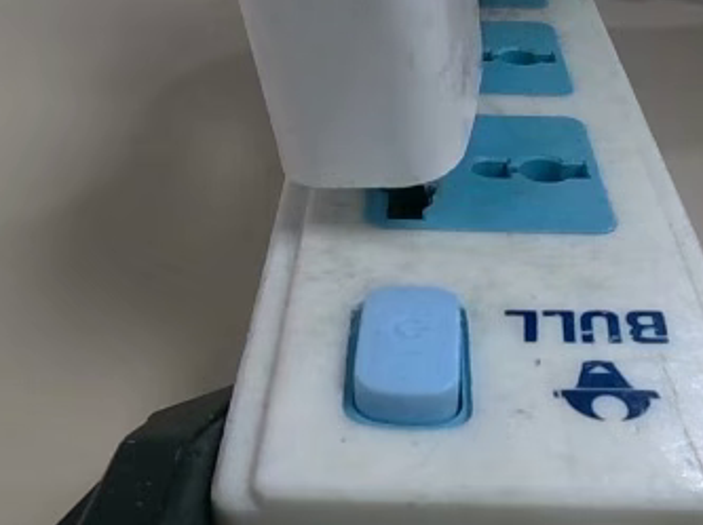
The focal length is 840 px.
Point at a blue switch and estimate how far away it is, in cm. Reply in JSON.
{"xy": [406, 359], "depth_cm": 8.5}
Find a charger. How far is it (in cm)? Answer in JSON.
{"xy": [345, 5], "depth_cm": 8.0}
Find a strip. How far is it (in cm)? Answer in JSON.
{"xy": [514, 405], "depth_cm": 8.6}
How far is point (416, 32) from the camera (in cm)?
8.4
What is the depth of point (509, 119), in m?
0.13
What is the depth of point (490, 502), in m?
0.08
